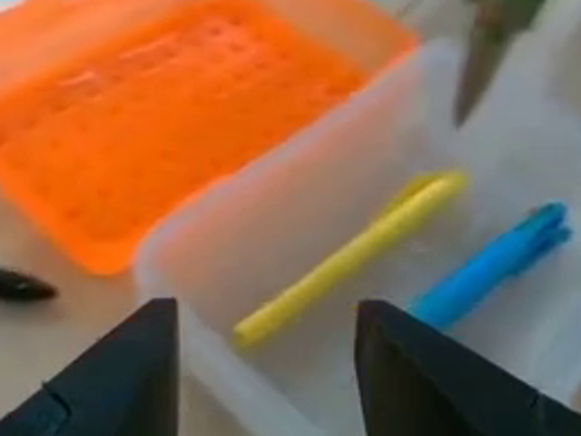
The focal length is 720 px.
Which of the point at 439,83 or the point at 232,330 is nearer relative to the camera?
the point at 232,330

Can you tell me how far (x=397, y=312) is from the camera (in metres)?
0.103

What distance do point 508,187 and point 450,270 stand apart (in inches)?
2.55

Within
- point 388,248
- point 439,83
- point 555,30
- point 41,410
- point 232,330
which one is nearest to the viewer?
point 41,410

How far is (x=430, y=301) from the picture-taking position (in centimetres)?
28.4

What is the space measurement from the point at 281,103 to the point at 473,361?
10.83 inches

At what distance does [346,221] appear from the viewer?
12.33 inches

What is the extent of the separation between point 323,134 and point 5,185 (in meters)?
0.133

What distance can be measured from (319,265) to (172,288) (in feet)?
0.192

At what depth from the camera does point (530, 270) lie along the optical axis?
1.056ft

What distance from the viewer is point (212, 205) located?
10.68 inches

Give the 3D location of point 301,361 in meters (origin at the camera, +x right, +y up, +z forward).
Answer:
(0.003, -0.052, 0.266)

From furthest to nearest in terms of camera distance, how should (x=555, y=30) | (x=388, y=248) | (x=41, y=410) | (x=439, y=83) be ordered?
(x=555, y=30), (x=439, y=83), (x=388, y=248), (x=41, y=410)

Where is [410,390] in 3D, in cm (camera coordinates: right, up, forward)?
(1.4, -2.0, 8.5)

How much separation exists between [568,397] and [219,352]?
12.2cm

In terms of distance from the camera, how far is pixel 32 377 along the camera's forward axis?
0.771 ft

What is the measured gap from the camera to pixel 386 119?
349 mm

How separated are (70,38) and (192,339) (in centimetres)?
17.0

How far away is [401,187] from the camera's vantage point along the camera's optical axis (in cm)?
33.1

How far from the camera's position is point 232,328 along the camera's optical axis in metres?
0.267

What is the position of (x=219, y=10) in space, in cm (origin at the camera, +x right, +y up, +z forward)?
(-3.9, 11.2, 38.7)

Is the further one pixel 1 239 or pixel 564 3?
pixel 564 3

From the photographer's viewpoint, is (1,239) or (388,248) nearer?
(1,239)
